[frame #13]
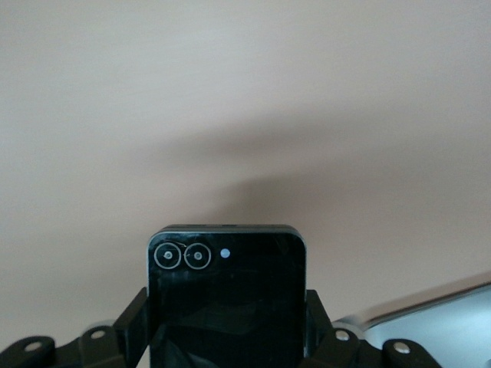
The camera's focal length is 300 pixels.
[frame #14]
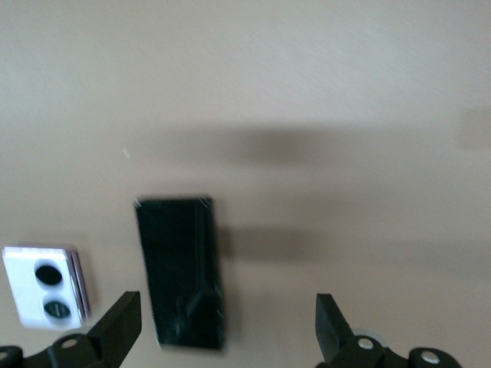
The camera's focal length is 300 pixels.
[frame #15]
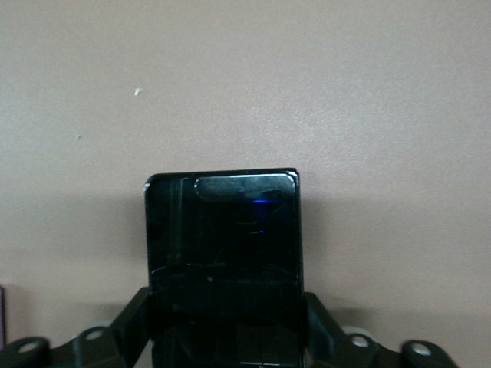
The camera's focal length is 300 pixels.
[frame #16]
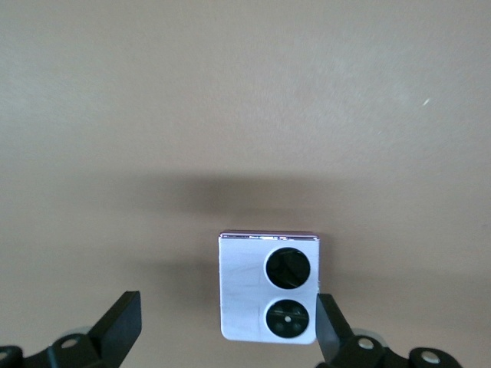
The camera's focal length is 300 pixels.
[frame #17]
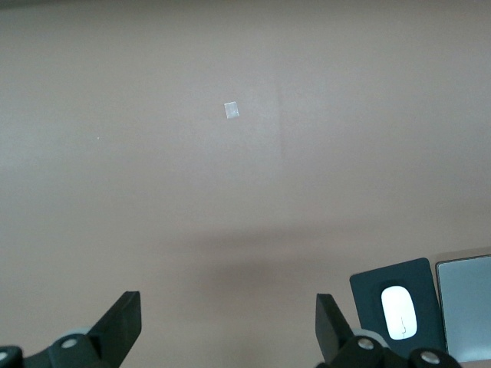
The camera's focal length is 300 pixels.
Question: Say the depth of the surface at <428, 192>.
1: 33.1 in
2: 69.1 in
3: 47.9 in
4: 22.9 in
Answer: 4

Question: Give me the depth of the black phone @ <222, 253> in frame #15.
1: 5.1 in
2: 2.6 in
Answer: 1

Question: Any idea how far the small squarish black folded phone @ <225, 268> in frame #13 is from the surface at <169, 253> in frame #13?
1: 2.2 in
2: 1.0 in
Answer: 2

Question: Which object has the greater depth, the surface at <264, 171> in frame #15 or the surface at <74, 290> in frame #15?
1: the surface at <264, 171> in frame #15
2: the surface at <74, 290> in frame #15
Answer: 2

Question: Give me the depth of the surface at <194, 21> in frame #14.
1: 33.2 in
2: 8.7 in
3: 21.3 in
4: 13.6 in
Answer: 2

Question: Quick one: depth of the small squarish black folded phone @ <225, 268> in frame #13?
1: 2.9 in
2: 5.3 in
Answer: 2

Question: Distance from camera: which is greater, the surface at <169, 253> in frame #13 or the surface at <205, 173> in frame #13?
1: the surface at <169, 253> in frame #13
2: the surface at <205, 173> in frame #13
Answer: 2

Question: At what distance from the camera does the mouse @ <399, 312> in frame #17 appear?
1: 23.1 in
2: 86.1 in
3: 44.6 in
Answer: 1

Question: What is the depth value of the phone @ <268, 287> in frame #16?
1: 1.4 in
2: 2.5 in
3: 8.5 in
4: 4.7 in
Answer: 3

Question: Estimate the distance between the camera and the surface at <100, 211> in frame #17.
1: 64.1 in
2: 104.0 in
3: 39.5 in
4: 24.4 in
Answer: 4

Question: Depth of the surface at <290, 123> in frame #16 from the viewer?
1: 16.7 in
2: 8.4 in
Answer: 2

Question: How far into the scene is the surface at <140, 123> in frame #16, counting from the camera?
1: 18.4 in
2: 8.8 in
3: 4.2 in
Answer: 2

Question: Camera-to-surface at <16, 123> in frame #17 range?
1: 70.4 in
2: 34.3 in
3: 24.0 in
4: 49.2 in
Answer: 3

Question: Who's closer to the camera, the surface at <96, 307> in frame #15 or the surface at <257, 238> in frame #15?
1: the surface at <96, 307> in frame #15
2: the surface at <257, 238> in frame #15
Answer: 2

